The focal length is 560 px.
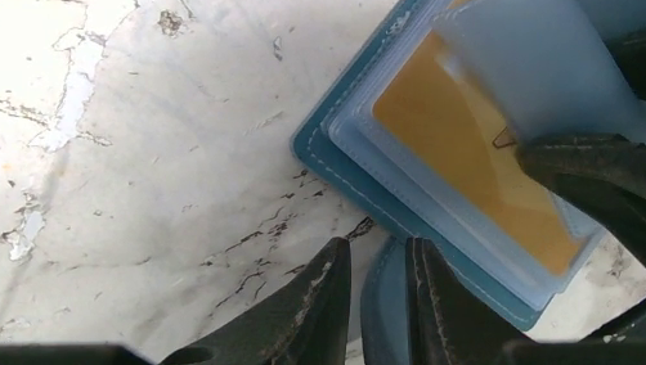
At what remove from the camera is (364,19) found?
148 millimetres

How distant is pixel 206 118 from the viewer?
5.61 inches

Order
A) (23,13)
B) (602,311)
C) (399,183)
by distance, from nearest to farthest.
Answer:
(23,13)
(399,183)
(602,311)

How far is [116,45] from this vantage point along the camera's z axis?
5.29 inches

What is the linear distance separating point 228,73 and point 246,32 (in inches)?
0.43

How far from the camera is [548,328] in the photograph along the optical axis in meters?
0.19

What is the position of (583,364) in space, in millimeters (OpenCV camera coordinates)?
(16, 11, 31)

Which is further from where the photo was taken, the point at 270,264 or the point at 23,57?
the point at 270,264

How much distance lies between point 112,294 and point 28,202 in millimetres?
29

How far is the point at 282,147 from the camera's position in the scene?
0.15 m

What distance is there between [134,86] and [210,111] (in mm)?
18

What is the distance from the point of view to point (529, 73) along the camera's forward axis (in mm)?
135

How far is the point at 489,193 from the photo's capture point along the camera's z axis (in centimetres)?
15.7

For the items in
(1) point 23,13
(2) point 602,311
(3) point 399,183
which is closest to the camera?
(1) point 23,13

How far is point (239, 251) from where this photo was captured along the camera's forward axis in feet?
0.50

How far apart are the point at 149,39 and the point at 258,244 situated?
0.188 feet

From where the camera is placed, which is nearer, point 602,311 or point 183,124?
point 183,124

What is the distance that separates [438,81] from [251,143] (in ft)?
0.17

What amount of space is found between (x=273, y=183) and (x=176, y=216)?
0.082ft

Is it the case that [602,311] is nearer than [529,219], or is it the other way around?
[529,219]

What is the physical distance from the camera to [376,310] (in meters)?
0.16

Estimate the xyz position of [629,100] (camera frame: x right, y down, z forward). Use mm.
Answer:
(83, -22, 141)

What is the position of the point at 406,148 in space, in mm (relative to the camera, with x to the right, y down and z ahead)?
(22, -9, 148)
